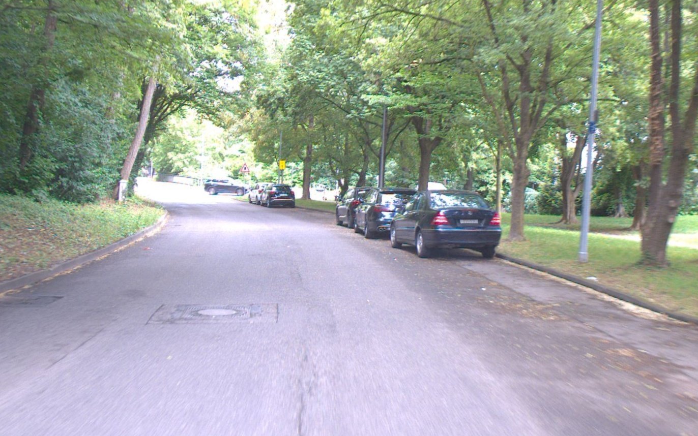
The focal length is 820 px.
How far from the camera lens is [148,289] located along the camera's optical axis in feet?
39.7

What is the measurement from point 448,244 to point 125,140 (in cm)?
2668

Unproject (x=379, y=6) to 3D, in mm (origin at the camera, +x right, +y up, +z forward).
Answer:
(736, 4779, 19332)

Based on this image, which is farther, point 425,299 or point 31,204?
point 31,204

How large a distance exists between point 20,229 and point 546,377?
44.1ft

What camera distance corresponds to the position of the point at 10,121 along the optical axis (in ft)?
83.9

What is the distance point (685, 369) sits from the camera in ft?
22.8

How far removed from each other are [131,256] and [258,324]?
972 cm

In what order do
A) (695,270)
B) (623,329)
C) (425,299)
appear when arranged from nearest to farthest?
1. (623,329)
2. (425,299)
3. (695,270)

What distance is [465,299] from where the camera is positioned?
11.1m

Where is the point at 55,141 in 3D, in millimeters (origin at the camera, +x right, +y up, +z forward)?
(-10284, 2566, 29088)

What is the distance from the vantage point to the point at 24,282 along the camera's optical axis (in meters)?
12.0

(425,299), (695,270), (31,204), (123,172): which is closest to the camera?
(425,299)

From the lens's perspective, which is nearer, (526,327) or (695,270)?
(526,327)

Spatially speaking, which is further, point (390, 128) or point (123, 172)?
point (390, 128)

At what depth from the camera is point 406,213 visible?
1952cm

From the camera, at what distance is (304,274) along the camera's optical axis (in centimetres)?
1420

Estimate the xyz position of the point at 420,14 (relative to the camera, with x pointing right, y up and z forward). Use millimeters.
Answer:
(1862, 5074, 21270)

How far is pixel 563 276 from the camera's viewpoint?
546 inches

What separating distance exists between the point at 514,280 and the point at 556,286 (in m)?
0.91

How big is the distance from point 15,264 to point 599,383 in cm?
982

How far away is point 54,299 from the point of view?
11.1 meters

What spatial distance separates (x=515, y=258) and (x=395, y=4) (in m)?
6.90
